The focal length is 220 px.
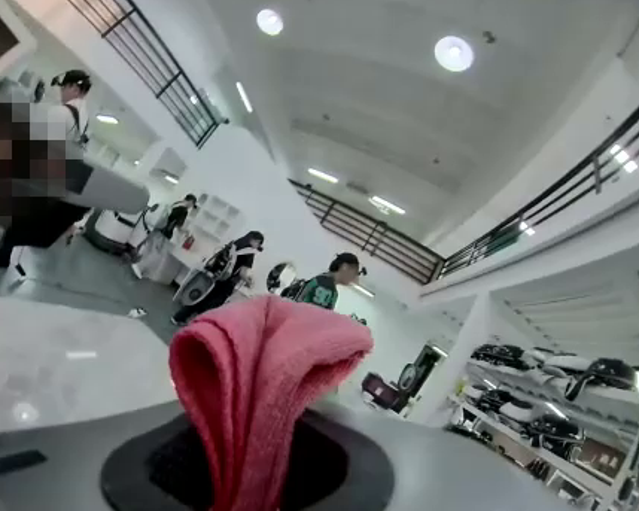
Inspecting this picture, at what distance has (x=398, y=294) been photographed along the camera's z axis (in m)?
4.96

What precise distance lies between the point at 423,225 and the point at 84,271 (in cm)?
887.3

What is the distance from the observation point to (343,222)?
5.43 metres

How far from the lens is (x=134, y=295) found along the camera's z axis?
7.239 feet

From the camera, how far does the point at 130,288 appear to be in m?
2.30

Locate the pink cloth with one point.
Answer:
(253, 417)

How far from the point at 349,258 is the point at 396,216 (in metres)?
6.97

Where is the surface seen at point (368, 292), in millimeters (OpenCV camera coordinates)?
(1235, 900, 5670)

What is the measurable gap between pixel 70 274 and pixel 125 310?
0.78 metres

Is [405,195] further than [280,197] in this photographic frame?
Yes

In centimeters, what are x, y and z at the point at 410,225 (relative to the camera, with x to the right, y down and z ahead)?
(327.6, -108.4, 827.8)

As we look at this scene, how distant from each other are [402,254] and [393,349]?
2278 mm

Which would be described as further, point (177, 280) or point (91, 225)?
point (177, 280)

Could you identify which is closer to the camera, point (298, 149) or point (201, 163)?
point (201, 163)

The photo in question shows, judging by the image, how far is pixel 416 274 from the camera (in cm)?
508.2

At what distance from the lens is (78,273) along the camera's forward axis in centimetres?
159.0

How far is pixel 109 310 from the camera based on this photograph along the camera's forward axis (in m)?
1.53

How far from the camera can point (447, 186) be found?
19.569ft
